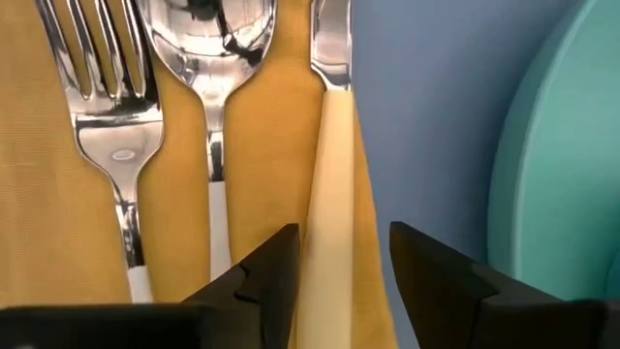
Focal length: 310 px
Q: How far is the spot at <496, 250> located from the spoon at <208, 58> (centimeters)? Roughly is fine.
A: 12 cm
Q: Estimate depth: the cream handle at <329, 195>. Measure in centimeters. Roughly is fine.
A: 11 cm
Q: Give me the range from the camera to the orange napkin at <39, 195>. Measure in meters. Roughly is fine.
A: 0.10 m
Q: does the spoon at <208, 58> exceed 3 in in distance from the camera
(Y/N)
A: Y
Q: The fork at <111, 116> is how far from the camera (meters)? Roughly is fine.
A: 0.10 m
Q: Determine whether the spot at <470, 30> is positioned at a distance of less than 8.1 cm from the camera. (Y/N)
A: N
